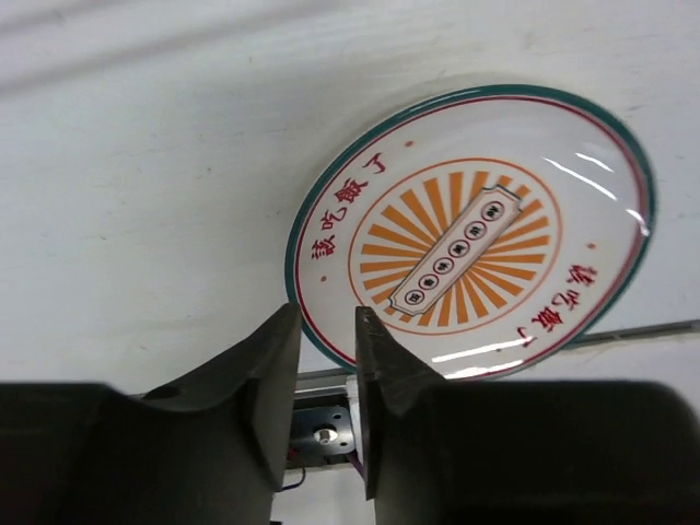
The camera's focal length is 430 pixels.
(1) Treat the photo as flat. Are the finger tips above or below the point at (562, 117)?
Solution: below
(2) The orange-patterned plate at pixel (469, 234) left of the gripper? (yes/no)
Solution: no
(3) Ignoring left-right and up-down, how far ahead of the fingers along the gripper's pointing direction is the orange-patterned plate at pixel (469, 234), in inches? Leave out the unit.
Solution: 3.6
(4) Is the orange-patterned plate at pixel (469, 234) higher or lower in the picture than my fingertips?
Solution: higher
